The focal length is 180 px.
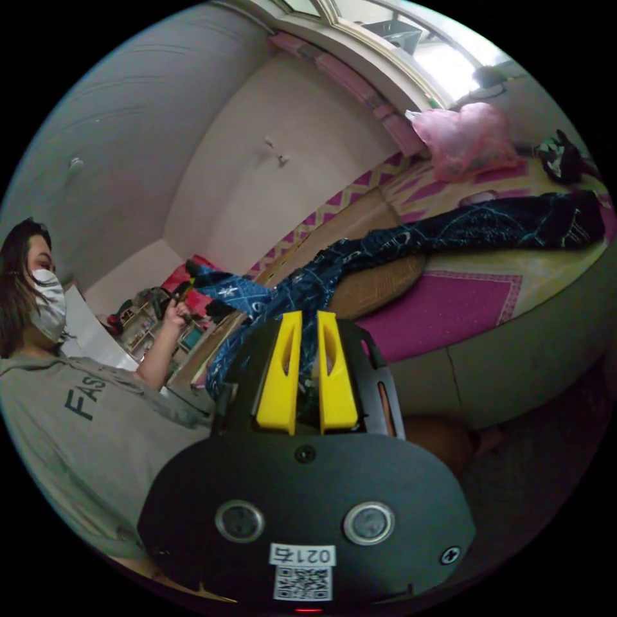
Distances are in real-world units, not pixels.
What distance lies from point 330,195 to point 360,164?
47.7 centimetres

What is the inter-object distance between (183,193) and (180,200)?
15.8 centimetres

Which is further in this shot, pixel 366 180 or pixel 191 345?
pixel 191 345

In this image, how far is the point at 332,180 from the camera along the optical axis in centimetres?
165.1

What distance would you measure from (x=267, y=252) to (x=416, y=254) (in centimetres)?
255.6

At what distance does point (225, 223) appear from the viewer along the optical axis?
2.365 metres

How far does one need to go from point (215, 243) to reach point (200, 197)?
80.3 cm

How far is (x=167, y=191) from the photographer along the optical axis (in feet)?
6.108

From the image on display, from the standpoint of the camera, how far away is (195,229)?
8.299 feet

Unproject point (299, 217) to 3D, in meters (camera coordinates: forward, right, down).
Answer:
(2.061, -0.139, -1.188)

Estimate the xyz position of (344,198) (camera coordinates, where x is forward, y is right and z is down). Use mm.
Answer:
(1753, 372, -1274)

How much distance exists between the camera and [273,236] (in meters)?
2.341

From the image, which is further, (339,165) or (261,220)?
(261,220)

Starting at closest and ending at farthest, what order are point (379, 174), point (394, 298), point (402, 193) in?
point (394, 298), point (402, 193), point (379, 174)

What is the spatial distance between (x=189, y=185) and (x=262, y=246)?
1.530 meters

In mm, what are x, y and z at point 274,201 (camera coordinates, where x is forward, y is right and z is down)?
(1985, -450, -1394)

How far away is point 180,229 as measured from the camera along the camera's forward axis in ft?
8.397

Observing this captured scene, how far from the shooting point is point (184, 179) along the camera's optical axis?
1.854m

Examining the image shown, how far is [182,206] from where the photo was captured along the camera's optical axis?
2.211 metres

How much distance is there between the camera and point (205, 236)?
2.610m

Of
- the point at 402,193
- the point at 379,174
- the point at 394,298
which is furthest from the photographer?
the point at 379,174

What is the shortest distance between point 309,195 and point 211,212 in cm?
154.8

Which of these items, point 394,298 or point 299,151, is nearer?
point 394,298
